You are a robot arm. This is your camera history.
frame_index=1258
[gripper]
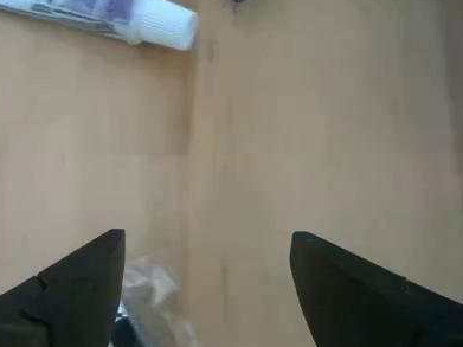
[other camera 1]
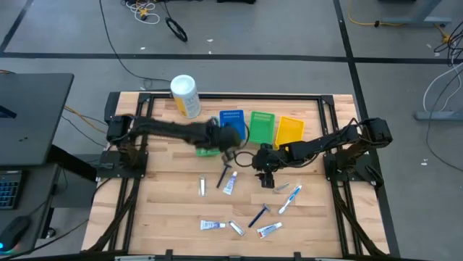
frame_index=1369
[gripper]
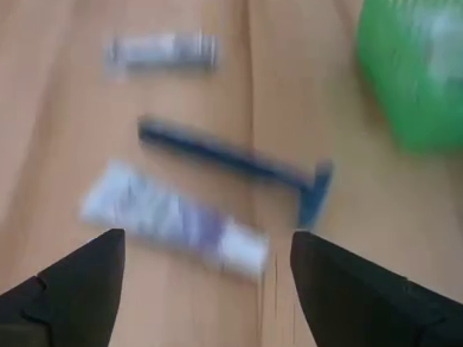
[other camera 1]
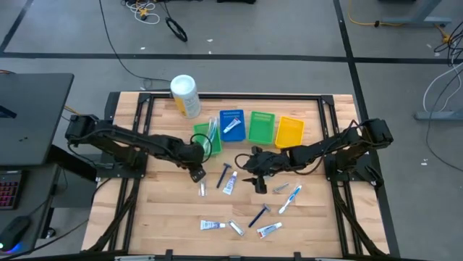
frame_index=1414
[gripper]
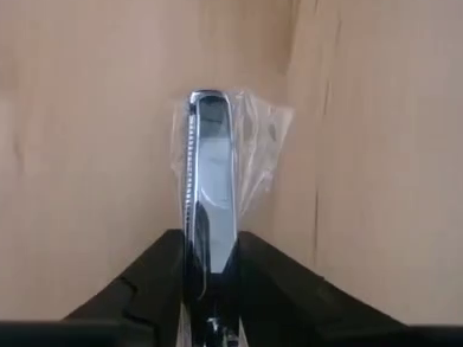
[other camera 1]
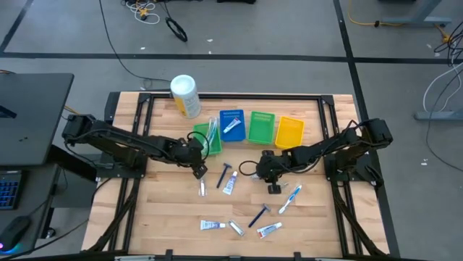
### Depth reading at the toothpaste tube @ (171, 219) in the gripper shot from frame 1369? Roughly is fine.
Approx. 0.19m

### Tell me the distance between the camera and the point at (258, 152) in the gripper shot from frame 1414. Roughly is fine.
Approx. 0.13m

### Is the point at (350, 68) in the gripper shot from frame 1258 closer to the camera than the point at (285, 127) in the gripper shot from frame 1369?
Yes

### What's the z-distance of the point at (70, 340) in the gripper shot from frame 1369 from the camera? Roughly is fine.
Approx. 0.06m

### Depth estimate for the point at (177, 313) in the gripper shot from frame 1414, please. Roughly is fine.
Approx. 0.09m

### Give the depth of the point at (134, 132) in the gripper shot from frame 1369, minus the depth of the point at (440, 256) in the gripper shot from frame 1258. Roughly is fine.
0.07m

